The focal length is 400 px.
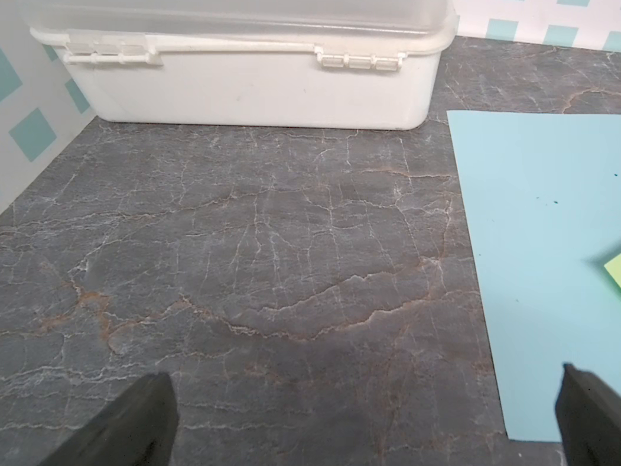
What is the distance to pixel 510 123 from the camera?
0.28 metres

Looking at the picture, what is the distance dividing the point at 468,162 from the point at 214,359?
0.19m

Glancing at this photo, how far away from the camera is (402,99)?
0.25 meters

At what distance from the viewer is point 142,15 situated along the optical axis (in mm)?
221

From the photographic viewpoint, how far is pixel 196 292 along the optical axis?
0.22m

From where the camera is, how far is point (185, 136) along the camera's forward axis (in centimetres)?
29.1

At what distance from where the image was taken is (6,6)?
11.54 inches

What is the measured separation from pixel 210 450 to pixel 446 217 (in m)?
0.16

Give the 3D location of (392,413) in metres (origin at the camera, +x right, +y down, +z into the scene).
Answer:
(0.036, 0.071, 0.179)

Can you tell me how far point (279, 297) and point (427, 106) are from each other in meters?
0.16

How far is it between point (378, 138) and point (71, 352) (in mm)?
208

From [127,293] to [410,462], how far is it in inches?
6.19

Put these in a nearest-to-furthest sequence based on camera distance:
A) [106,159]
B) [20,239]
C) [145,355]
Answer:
[145,355] → [20,239] → [106,159]

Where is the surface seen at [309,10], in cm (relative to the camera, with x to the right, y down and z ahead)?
(0.0, -11.4, 20.6)

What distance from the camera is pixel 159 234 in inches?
9.65

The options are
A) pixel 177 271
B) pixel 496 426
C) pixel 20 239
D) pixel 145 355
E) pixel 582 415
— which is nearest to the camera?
pixel 582 415

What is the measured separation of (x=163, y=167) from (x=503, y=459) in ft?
0.80

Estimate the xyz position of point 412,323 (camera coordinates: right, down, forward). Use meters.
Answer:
(0.052, 0.041, 0.200)

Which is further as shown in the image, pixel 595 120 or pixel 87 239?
pixel 595 120

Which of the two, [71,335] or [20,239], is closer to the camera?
[71,335]

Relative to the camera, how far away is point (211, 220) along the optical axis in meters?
0.25

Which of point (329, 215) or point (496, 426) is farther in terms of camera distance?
point (329, 215)

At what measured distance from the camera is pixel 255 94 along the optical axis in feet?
0.84
